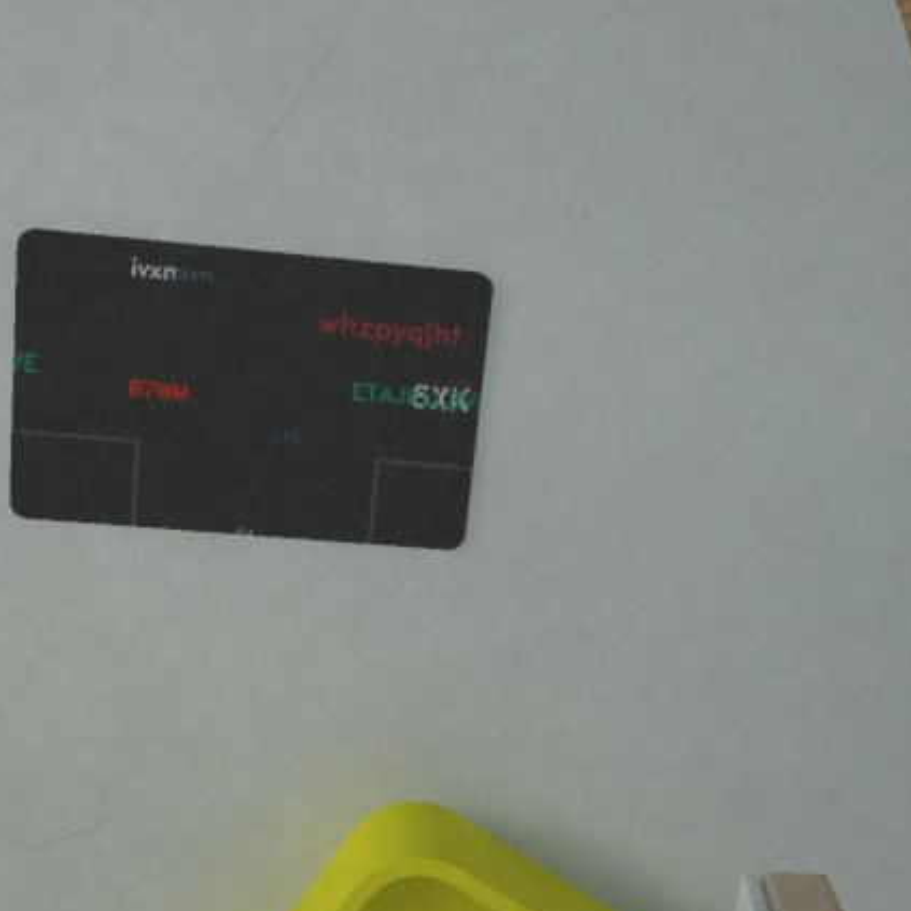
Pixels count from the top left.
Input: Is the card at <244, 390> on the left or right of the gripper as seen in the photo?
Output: left
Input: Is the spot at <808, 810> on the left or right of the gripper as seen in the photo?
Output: right
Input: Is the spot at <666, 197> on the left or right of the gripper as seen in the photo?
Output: right
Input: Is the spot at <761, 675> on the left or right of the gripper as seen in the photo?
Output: right
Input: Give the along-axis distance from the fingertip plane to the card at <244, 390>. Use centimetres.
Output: 11.2
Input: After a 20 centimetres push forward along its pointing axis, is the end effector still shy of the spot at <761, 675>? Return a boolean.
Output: False
